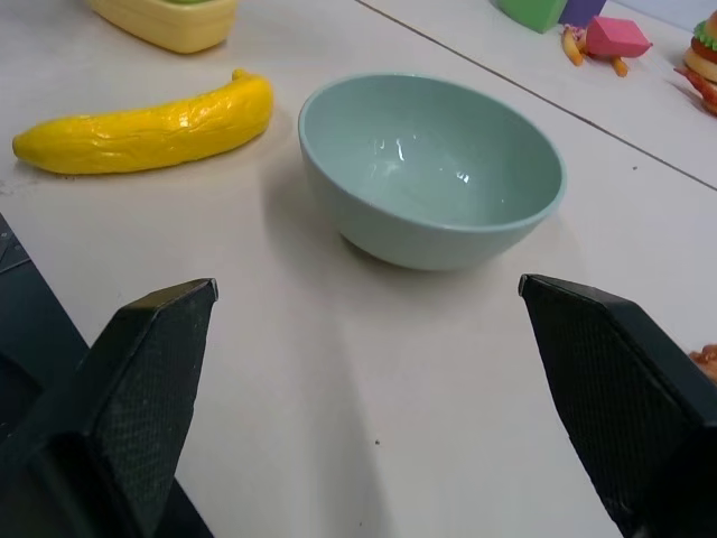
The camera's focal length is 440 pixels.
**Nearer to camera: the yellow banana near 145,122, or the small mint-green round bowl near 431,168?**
The yellow banana, it seems.

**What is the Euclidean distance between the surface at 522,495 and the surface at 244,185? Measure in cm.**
My estimate is 20.4 cm.

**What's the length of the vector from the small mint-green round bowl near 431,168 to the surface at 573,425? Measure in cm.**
Looks like 20.6 cm.

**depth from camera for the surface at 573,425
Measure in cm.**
Roughly 8.1 cm.

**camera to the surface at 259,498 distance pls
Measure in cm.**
15.3 cm, roughly.

